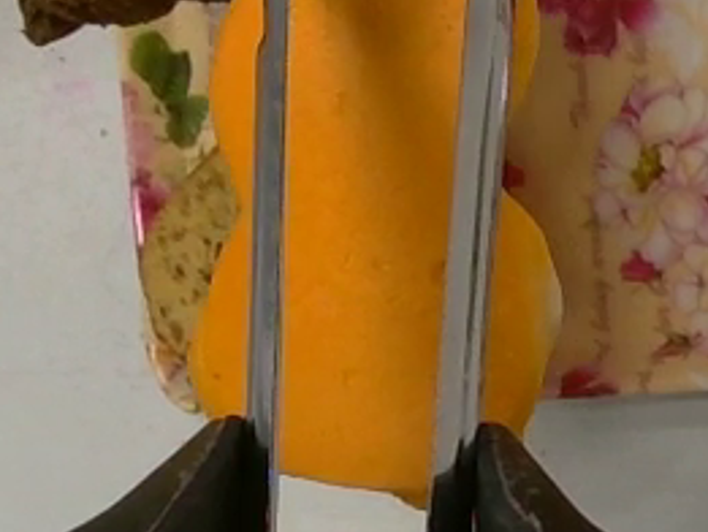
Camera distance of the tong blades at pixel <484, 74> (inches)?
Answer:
Its depth is about 6.2 inches.
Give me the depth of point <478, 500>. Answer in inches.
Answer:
About 5.0 inches.
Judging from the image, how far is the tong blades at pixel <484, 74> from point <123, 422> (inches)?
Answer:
Around 9.3 inches.
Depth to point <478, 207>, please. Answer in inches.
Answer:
Roughly 6.1 inches from the viewpoint.
